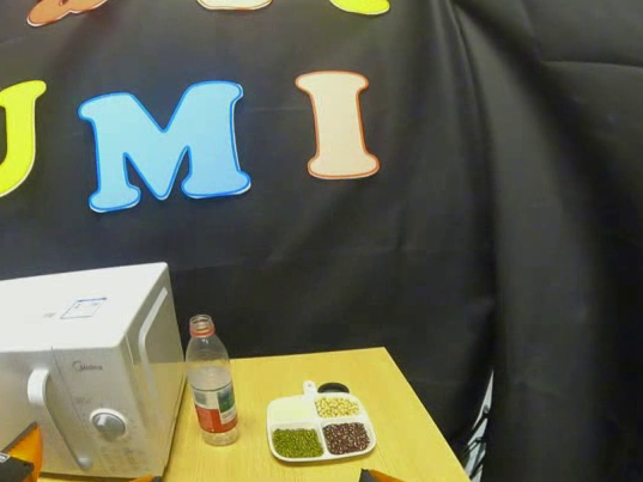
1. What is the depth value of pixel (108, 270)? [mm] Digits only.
583
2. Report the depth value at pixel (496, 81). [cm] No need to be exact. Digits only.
77
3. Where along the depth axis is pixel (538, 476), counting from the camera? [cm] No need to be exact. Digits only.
61
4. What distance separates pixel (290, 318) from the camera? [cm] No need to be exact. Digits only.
83
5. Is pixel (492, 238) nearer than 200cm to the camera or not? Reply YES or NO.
YES
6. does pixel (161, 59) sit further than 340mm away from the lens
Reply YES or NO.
YES
